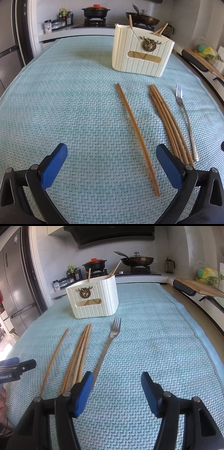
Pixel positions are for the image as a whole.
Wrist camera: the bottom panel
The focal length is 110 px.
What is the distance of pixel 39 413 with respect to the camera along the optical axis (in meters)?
0.05

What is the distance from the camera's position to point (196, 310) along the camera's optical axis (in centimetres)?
31.8

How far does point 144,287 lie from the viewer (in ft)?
1.95

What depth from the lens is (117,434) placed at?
0.10 meters

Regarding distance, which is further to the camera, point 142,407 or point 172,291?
point 172,291

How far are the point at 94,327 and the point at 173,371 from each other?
0.23m

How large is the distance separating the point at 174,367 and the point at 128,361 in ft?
0.30

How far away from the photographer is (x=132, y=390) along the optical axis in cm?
15.1

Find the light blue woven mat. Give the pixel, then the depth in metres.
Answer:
(161, 346), 0.208 metres

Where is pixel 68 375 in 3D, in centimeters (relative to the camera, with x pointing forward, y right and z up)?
(18.8, -8.7, -7.3)

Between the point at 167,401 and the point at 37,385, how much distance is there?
247mm

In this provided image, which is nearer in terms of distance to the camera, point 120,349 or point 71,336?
point 120,349

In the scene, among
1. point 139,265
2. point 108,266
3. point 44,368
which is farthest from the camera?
point 108,266

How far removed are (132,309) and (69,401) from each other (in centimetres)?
35.1

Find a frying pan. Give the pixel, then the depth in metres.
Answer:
(136,260), 0.713 metres

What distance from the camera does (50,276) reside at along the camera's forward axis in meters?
0.77

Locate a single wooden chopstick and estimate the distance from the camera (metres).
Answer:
(52, 359), 0.232 metres

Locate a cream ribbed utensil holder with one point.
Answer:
[93, 299]

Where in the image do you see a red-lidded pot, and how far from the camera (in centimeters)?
(94, 265), 82.9 centimeters

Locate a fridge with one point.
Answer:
[17,295]

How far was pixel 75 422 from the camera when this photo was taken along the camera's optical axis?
11.6 centimetres

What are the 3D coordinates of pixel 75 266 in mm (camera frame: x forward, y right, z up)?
(1095, -481, 945)

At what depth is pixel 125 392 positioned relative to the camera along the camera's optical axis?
0.492 ft
